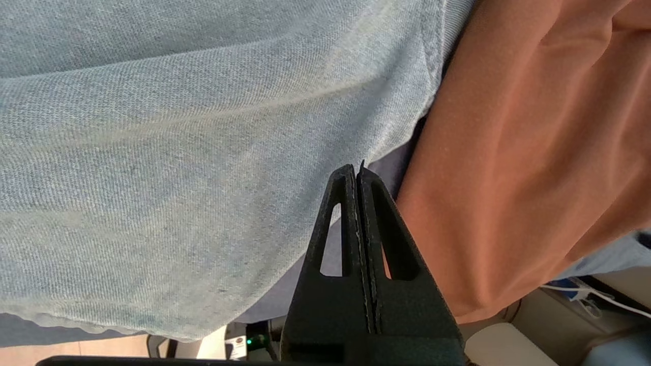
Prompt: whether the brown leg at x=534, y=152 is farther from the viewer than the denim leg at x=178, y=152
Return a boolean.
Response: True

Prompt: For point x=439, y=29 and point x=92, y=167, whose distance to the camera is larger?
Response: Point x=439, y=29.

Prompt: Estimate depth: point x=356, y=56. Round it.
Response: 15 centimetres.

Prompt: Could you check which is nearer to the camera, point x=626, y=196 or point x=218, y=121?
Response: Point x=218, y=121.

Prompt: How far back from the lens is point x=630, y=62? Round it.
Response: 21 centimetres.

